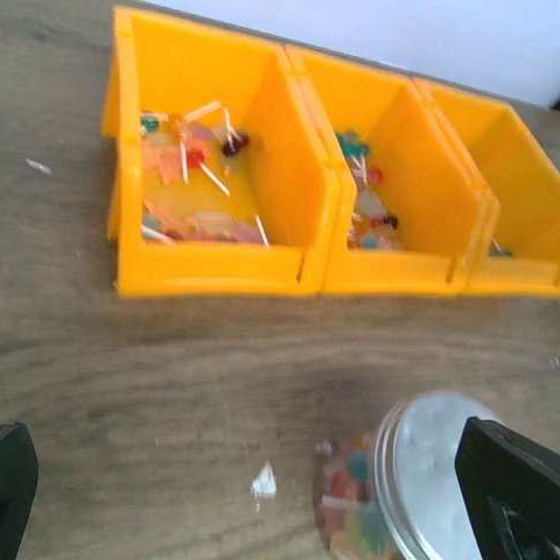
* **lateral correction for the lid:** right
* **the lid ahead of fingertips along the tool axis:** 5.9 cm
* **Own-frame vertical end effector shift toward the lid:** down
